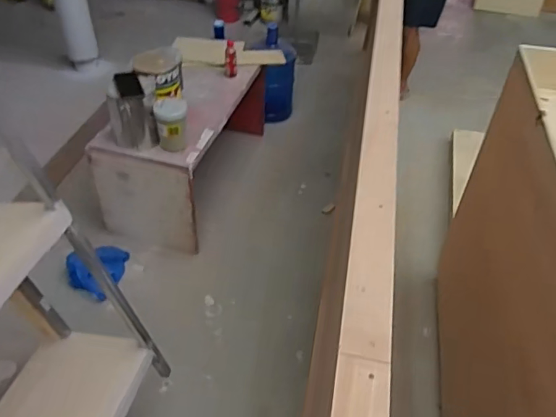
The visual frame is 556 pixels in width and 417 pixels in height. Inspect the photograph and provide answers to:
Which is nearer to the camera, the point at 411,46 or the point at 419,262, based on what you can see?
the point at 419,262

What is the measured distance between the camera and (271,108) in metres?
2.47

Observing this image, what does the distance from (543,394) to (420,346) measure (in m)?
0.92

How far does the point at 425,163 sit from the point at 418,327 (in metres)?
0.71

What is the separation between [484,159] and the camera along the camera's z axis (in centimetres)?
141.3

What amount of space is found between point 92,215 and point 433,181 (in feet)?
4.60

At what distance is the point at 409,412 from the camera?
62.98 inches

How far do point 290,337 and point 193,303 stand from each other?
0.37m

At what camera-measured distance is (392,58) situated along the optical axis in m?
1.29

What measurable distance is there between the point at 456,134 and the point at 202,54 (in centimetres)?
129.3

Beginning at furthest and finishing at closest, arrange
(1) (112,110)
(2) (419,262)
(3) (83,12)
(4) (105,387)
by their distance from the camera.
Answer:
1. (3) (83,12)
2. (2) (419,262)
3. (1) (112,110)
4. (4) (105,387)

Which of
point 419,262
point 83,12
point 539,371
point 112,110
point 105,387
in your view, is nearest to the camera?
point 539,371

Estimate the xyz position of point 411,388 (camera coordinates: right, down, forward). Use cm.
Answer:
(45.6, 61.6, 163.7)

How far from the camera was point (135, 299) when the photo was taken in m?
1.74

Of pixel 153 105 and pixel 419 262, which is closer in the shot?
pixel 153 105

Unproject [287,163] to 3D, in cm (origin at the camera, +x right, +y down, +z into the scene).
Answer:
(5.1, -23.3, 254.4)

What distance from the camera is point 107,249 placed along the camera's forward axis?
177.4 centimetres

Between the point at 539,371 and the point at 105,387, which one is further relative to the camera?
the point at 105,387

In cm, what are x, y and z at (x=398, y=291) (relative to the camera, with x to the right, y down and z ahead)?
(43.7, 30.3, 174.1)

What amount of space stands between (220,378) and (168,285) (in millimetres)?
395

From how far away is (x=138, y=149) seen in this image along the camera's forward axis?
1.64m

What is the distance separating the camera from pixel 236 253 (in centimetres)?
188.9

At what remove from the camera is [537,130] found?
1.01 m
